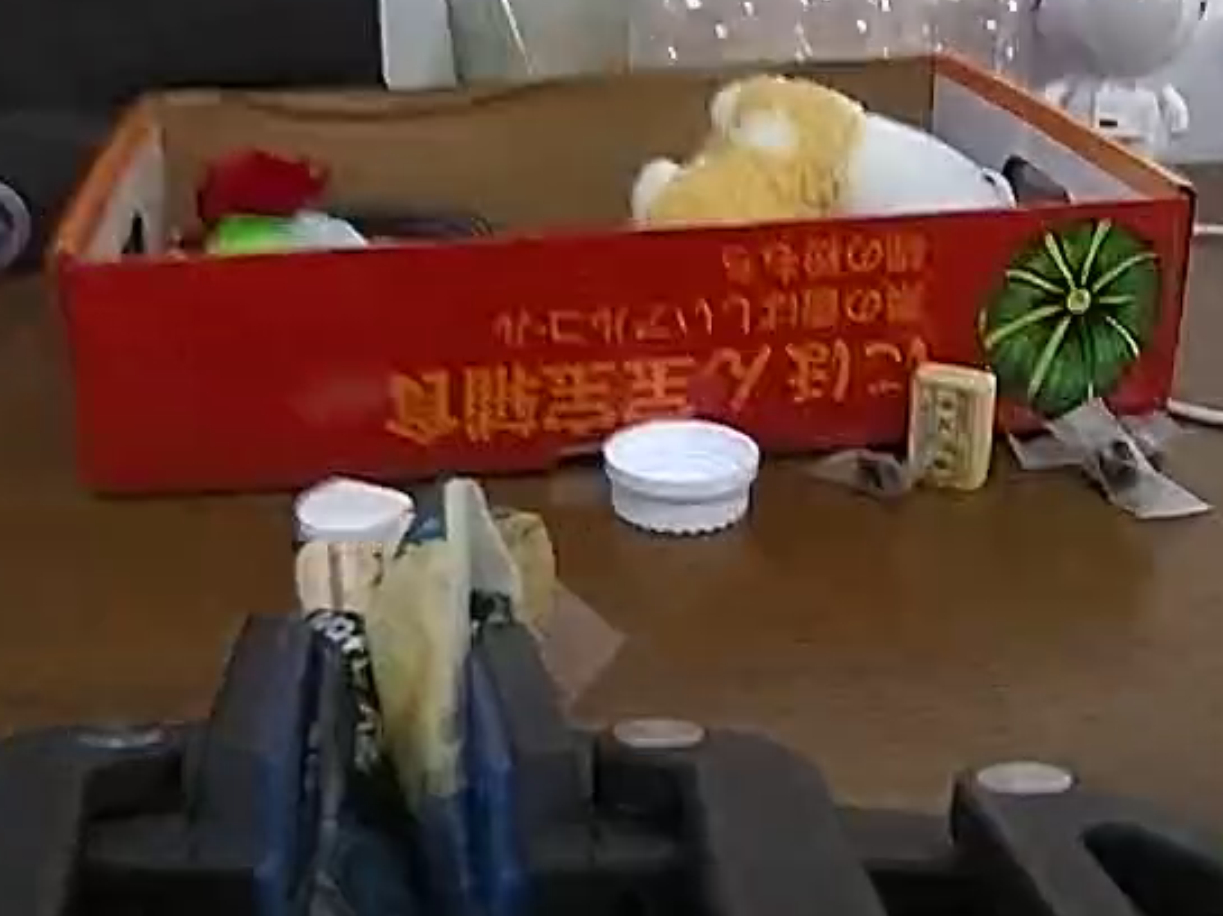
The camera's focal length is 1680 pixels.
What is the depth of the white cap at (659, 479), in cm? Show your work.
Physical span ≈ 4.1 cm
Edge pixels: (604, 479), (757, 479)
Apparent span = 757 − 604 = 153 px
Depth = focal length × physical span ÷ apparent span = 1680 × 4.1 ÷ 153 = 45.0 cm
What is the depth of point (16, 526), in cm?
46.0
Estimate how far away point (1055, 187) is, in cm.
56.2
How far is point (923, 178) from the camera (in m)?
0.56
